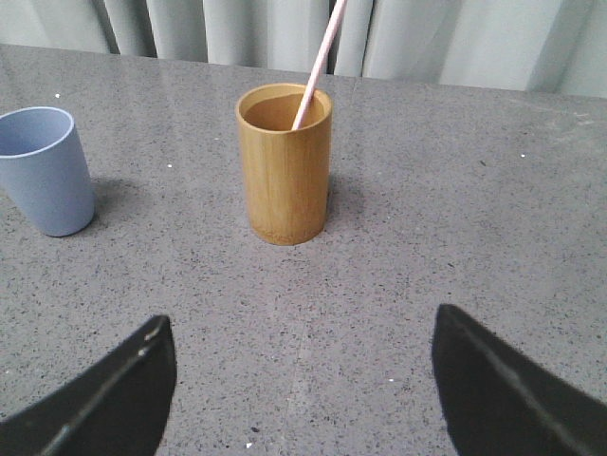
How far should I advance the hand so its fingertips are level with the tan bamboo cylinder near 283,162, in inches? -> ~10.6 inches.
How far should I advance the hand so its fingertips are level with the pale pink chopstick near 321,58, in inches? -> ~12.8 inches.
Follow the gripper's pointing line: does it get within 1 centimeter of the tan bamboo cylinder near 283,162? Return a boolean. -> False
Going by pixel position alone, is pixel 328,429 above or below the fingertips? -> Below.
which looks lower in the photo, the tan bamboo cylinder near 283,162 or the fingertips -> The fingertips.
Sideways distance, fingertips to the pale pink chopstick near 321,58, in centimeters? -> 1.3 centimeters right.
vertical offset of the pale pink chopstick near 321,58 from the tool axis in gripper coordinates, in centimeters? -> 5.7 centimeters up.
